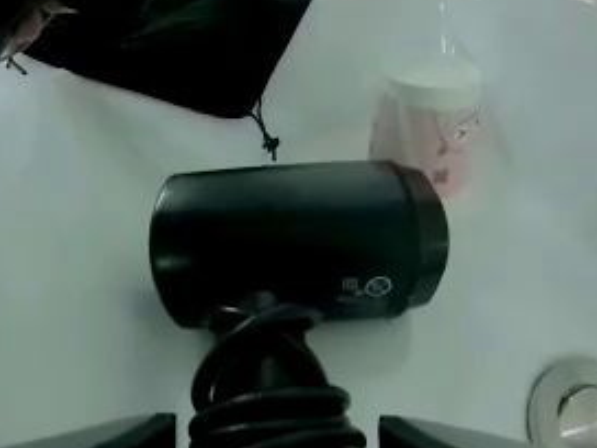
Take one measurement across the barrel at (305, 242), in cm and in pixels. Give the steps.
Real span ~ 12.4 cm
Endpoints: (149, 253), (449, 233)
Apparent span = sqrt((449 - 149)**2 + (253 - 233)**2) = 301 px
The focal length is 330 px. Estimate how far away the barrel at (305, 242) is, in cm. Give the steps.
Distance from the camera = focal length * real span / apparent span = 330 * 12.4 / 301 = 13.6 cm
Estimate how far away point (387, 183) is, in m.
0.130
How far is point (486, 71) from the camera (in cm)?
20.3
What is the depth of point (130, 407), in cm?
14.7
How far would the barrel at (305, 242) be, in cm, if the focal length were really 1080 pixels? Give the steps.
Distance from the camera = focal length * real span / apparent span = 1080 * 12.4 / 301 = 44.5 cm
